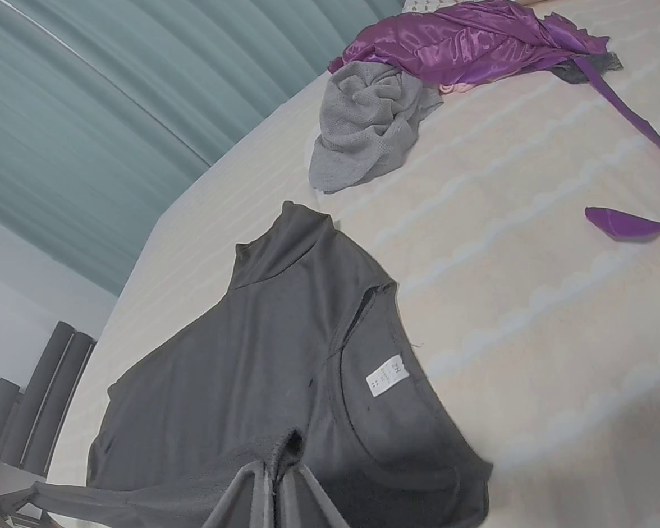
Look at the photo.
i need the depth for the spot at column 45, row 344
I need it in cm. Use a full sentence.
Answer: Relative to the camera, the spot at column 45, row 344 sits at a depth of 154.5cm.
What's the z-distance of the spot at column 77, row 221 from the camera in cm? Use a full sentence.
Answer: In camera coordinates, the spot at column 77, row 221 has a depth of 171.1cm.
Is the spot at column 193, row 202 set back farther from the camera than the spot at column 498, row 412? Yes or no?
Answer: Yes
